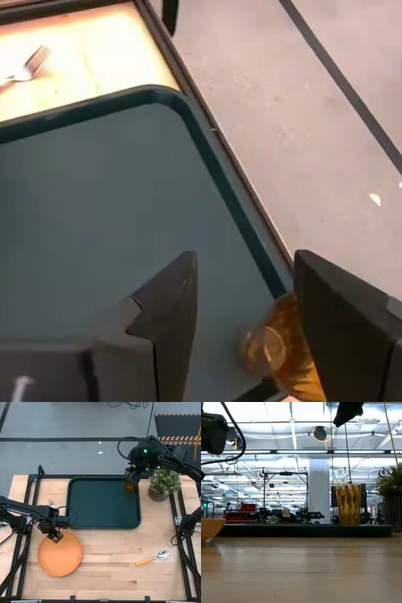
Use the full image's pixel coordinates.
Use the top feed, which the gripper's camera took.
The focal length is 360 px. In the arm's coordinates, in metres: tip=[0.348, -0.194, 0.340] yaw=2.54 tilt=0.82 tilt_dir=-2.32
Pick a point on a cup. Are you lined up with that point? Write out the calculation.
Cup: pixel (273, 347)
Going straight down, the gripper lands at: (173, 347)
Gap right in the image ~ 0.083 m
Gap up in the image ~ -0.008 m
Image right, in the arm's axes = (cos(yaw), sin(yaw)) = (cos(2.54), sin(2.54)) = (-0.824, 0.566)
Image up, in the arm's axes = (-sin(yaw), cos(yaw)) = (-0.566, -0.824)
Move = gap right * image right + gap up * image up = 0.083 * (-0.824, 0.566) + (-0.008) * (-0.566, -0.824) = (-0.064, 0.054) m
New position = tip + move = (0.348, -0.194) + (-0.064, 0.054) = (0.284, -0.140) m
Length of the move = sqrt((-0.064)**2 + 0.054**2) = 0.084 m
Lined up (within 0.02 m)? 0.084 >= 0.02, so no
